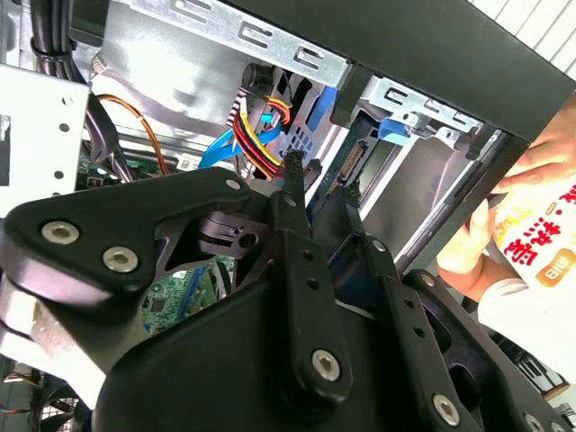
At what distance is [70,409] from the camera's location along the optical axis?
0.334 m

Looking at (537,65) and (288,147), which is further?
(288,147)

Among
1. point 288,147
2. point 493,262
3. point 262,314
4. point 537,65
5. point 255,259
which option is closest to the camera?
point 262,314

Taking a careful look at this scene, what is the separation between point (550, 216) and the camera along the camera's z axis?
64.5 centimetres

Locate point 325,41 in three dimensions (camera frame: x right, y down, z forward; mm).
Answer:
(14, -61, 126)

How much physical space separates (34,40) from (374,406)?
0.156 meters

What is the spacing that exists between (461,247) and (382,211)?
0.868ft

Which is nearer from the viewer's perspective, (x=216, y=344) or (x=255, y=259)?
(x=216, y=344)

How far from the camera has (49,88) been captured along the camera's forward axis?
11.5 cm

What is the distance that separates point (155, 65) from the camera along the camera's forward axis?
269 millimetres

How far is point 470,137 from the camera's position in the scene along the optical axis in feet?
0.633

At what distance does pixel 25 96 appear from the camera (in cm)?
11.4

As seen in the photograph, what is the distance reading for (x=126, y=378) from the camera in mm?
55

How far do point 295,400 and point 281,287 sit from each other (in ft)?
0.084

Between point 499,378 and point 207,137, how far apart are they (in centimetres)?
28.5

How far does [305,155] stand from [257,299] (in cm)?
14.5

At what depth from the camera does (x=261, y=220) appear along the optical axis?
0.114 metres

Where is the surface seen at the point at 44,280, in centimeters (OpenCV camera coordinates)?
(-4.3, 1.2, 6.3)

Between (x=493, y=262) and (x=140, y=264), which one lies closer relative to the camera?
(x=140, y=264)

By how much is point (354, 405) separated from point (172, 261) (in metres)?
0.063

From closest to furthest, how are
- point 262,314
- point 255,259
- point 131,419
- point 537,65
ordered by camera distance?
point 131,419 → point 262,314 → point 255,259 → point 537,65

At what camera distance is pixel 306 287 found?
0.267 ft

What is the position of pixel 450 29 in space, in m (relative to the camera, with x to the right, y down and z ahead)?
(0.064, -0.073, 0.139)
